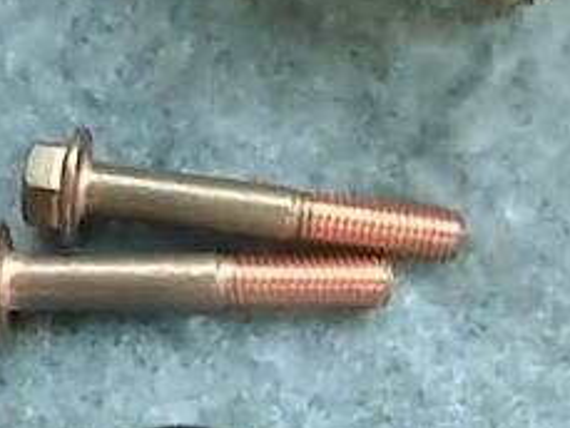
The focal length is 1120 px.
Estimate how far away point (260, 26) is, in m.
0.204
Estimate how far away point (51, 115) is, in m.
0.203
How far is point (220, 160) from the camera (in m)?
0.201
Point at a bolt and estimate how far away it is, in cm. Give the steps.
Position in the image: (68, 185)
Edge pixels: (23, 182), (379, 200)
Apparent size = √((379 − 23)² + (200 − 182)²) = 356 px
True size ≈ 6.0 cm
Distance from the camera = focal length × true size / apparent size = 1120 × 6.0 / 356 = 18.9 cm
